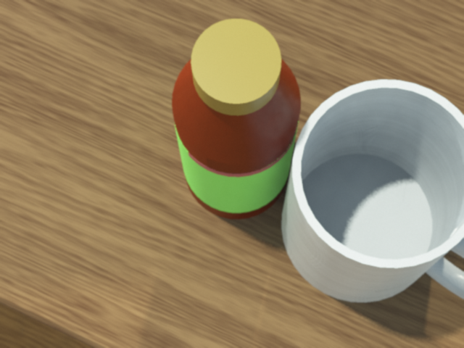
The distance between the lens and the bottle at x=236, y=119 is 365 mm.
The photo places the point at x=389, y=252 at a depth of 475 mm.
From where the picture was taken, the point at x=343, y=177 is about 484 mm away.
The point at x=300, y=20 sits 507 mm from the camera.
The Euclidean distance from the bottle at x=236, y=119 to the point at x=73, y=265 measures 149 mm.
